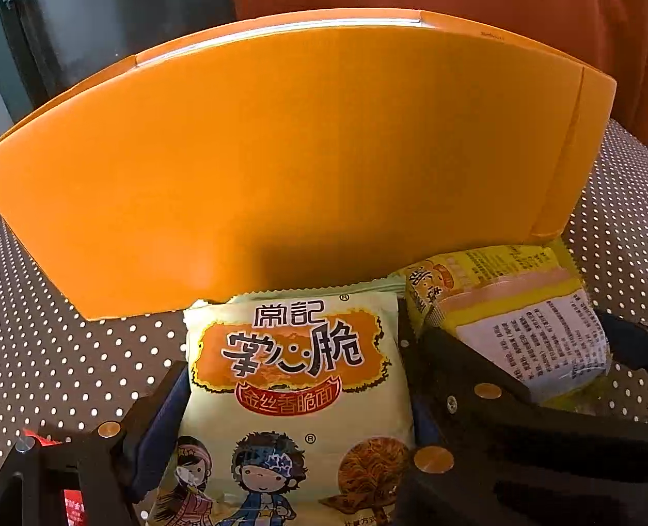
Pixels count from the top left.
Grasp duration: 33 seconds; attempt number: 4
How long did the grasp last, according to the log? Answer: The grasp lasted 33 seconds.
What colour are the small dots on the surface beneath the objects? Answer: The dots are white.
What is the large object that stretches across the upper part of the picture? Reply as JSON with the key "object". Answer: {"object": "box"}
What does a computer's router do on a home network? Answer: It passes data between the devices on the home network and the internet.
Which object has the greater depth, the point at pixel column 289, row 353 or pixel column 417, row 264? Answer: Pixel column 417, row 264.
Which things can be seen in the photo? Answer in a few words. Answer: Box, two snack packets, gripper, dotted surface
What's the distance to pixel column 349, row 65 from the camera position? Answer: 6.4 cm.
